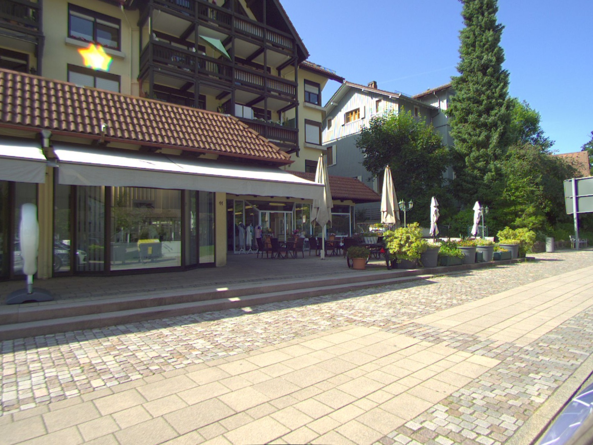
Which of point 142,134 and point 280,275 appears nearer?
point 142,134

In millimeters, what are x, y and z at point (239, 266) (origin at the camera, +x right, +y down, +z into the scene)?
(-1785, 1315, 11381)

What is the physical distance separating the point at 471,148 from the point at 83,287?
78.5 ft

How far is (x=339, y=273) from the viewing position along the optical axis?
10.2 m

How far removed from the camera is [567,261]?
15.3 metres

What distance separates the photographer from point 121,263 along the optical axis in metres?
9.01

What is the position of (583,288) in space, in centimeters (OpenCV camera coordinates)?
(667, 148, 871)

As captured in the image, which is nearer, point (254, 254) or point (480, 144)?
point (254, 254)

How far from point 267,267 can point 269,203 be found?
34.6ft

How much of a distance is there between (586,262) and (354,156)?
1978 centimetres

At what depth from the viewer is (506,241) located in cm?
1560

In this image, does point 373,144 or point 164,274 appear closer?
point 164,274

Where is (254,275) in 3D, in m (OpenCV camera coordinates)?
(-1.07, 1.29, 9.37)

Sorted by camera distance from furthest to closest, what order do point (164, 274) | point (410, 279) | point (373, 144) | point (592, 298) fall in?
point (373, 144) → point (410, 279) → point (164, 274) → point (592, 298)

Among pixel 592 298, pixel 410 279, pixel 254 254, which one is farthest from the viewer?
pixel 254 254

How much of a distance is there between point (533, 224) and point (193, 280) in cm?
1918

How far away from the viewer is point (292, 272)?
1015 cm

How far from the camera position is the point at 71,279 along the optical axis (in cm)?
822

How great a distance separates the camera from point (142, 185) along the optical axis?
670 cm

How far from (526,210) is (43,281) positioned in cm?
2276

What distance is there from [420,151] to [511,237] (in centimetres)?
928

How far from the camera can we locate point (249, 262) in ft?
44.5

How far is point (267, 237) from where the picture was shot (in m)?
18.8
